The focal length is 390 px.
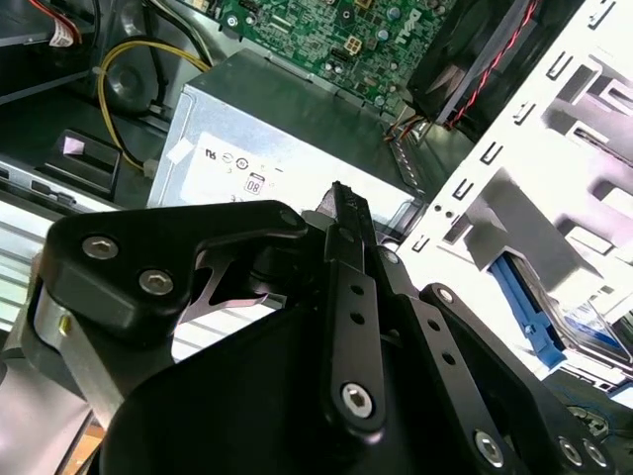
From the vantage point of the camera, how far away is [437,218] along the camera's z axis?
0.208 meters

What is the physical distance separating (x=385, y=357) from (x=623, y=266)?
0.467 metres

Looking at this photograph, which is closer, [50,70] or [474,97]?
[474,97]

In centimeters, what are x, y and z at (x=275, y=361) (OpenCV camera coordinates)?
(-0.8, 2.4, 7.5)

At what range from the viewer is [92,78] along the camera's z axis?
32.5 centimetres

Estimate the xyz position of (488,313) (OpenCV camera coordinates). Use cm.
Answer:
(20.6, 9.3, 46.6)

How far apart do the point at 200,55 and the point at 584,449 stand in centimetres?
32.5

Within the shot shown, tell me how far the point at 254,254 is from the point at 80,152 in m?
0.167

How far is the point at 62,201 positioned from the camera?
0.215 m

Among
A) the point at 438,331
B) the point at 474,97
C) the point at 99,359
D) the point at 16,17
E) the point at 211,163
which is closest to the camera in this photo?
the point at 99,359

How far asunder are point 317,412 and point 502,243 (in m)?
0.355

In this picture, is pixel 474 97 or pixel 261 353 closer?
pixel 261 353

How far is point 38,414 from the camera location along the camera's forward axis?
378mm

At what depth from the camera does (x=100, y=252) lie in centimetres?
7.3

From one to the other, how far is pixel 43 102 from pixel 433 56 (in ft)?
0.943

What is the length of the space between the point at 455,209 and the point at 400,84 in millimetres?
158

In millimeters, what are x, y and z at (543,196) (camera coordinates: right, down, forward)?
(221, -37, 376)

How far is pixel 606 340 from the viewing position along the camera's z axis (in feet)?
1.034

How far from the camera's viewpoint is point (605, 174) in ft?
1.183

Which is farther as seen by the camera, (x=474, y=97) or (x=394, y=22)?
(x=394, y=22)

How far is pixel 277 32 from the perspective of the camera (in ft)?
0.989

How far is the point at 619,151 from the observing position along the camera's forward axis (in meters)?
0.348

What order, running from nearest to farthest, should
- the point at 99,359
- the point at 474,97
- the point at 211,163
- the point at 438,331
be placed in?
the point at 99,359
the point at 438,331
the point at 474,97
the point at 211,163
